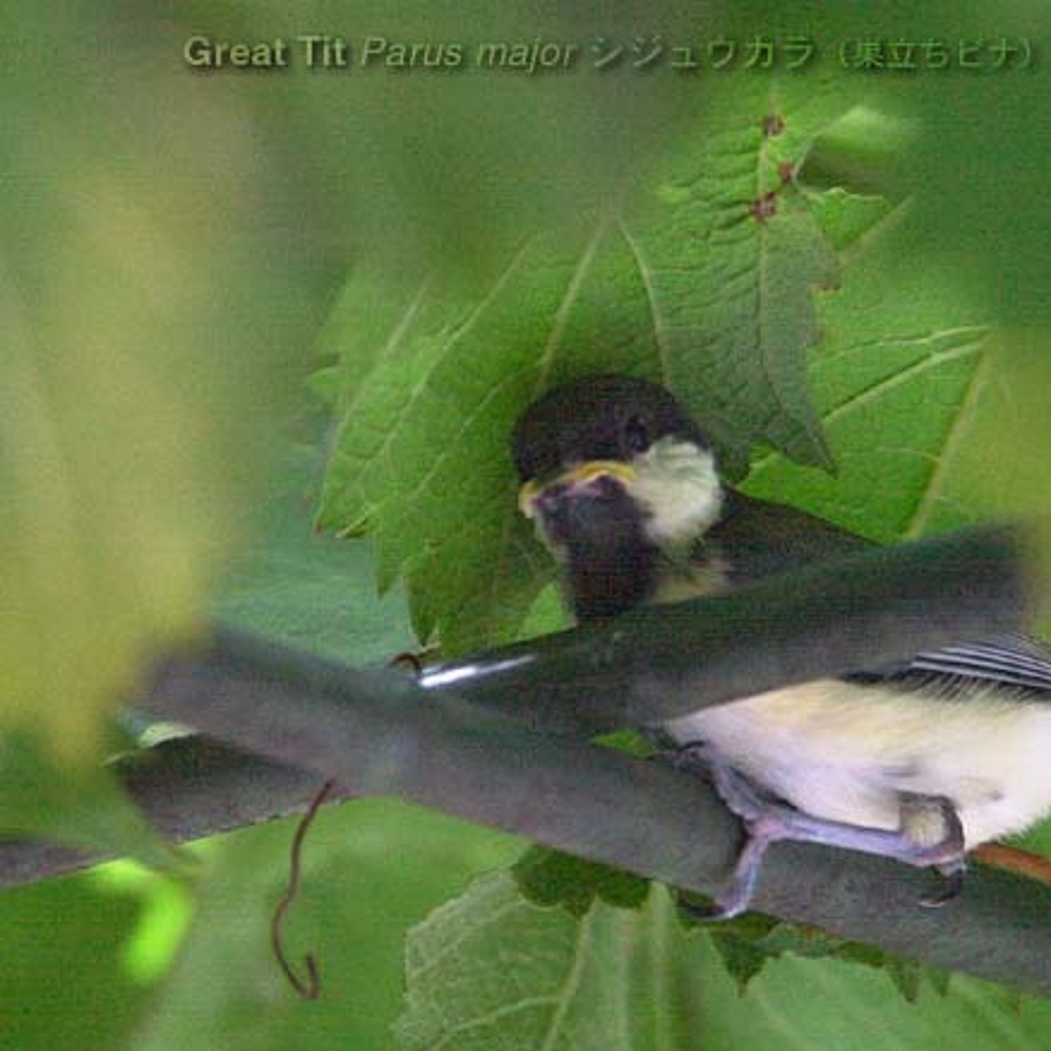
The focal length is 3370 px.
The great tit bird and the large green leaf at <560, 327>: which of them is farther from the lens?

The great tit bird

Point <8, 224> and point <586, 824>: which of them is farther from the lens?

Point <586, 824>

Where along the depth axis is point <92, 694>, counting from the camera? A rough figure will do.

241 millimeters

